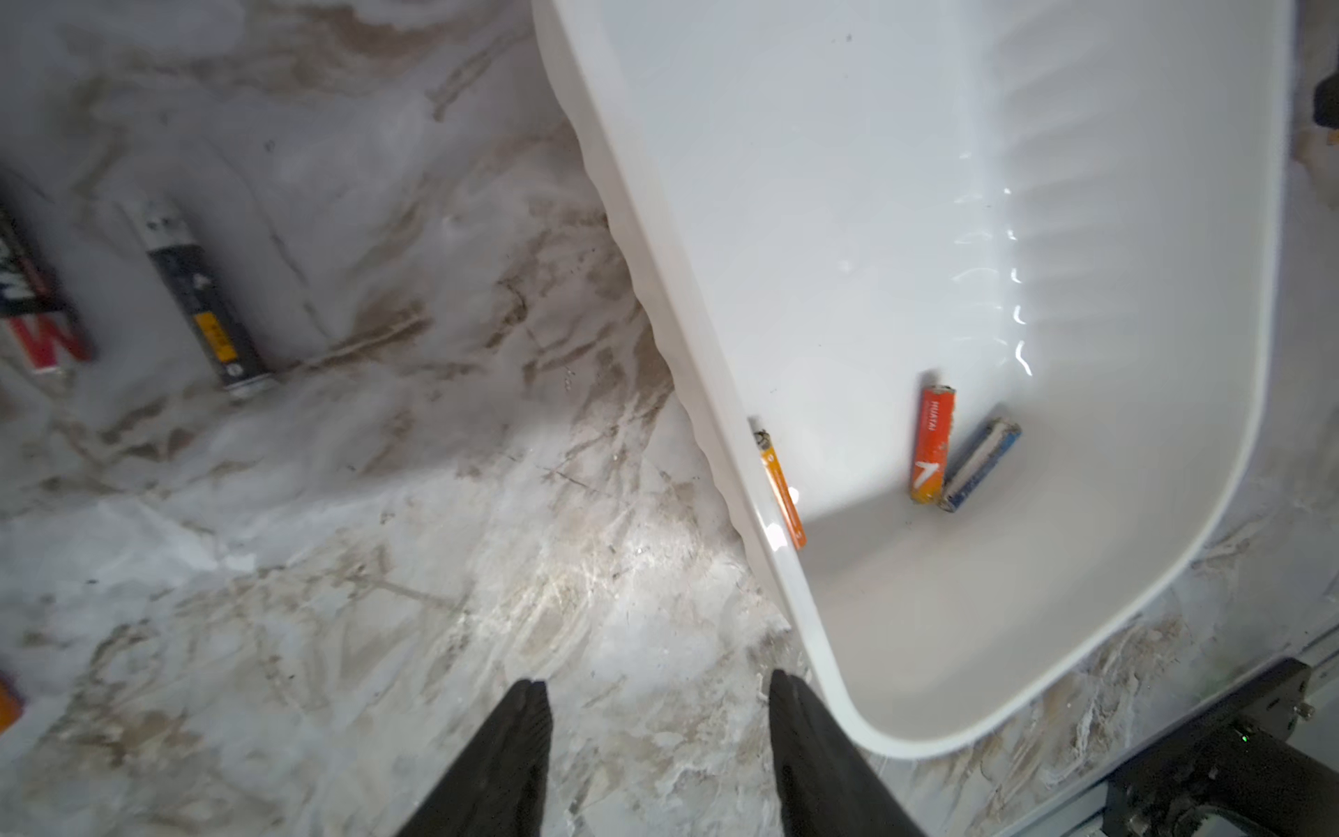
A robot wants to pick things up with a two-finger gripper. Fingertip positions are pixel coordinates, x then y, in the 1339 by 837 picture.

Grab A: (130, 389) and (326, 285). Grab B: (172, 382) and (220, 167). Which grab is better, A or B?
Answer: A

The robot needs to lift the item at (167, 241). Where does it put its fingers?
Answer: [[142, 338], [286, 288]]

